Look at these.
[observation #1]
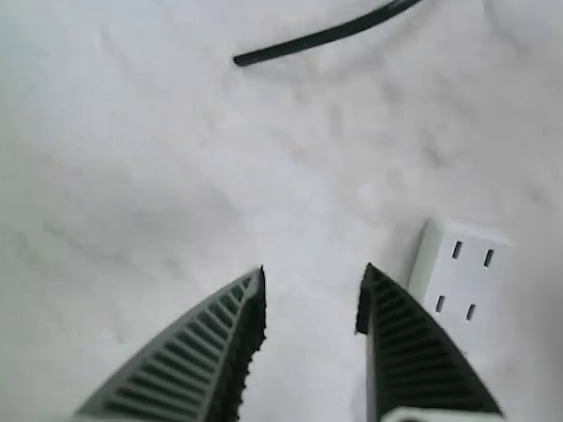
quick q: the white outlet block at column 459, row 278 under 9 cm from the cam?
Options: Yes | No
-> No
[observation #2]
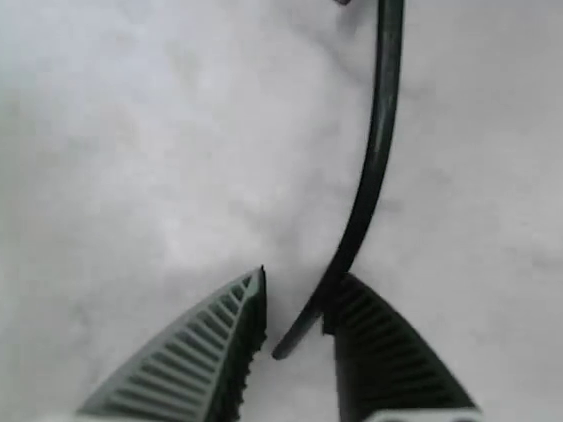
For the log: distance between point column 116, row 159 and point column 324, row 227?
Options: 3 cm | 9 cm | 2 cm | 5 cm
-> 5 cm
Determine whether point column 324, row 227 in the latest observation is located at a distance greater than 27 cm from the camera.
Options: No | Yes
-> No
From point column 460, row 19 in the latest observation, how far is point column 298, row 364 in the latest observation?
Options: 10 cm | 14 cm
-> 10 cm
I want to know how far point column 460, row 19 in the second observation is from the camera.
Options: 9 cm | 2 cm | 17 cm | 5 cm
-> 9 cm
